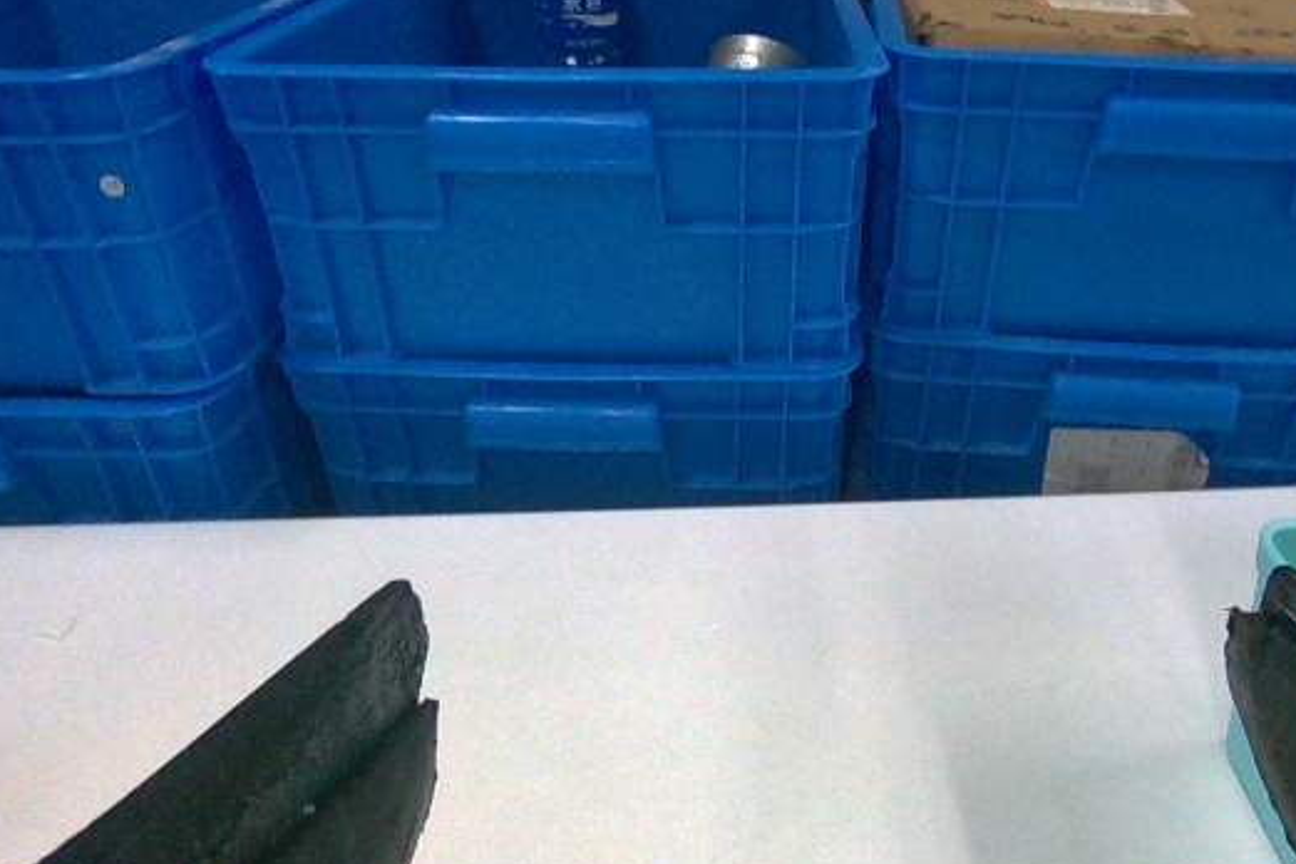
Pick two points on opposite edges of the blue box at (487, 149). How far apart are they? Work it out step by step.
True span ≈ 28.7 cm
Opposite edges: (246, 147), (861, 153)
Span in pixels = sqrt((861 - 246)^2 + (153 - 147)^2) = 615 px
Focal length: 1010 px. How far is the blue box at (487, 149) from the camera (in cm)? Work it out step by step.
Depth = focal length * true span / span in pixels = 1010 * 28.7 / 615 = 47.1 cm
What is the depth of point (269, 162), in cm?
47.1
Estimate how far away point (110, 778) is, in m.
0.38
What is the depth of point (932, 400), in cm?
58.4
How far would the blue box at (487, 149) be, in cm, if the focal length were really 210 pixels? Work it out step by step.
Depth = focal length * true span / span in pixels = 210 * 28.7 / 615 = 9.8 cm
